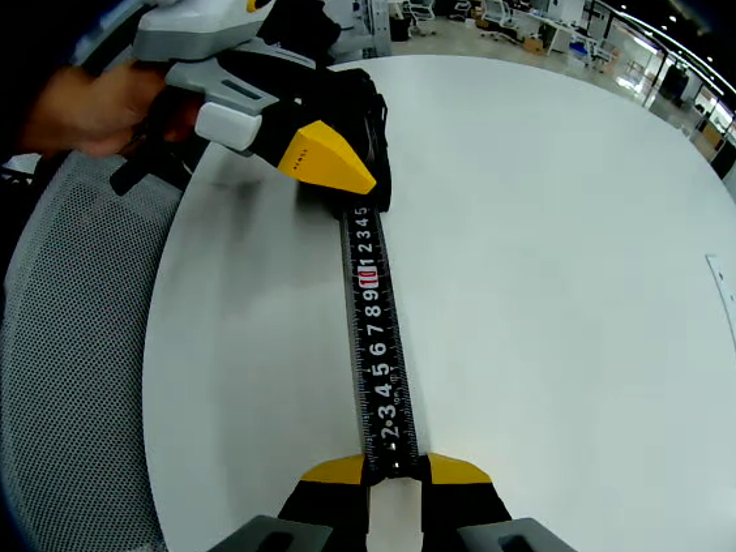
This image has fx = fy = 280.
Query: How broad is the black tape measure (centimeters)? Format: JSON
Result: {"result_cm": 2.1}
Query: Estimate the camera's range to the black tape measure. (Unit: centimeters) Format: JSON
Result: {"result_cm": 11.8}
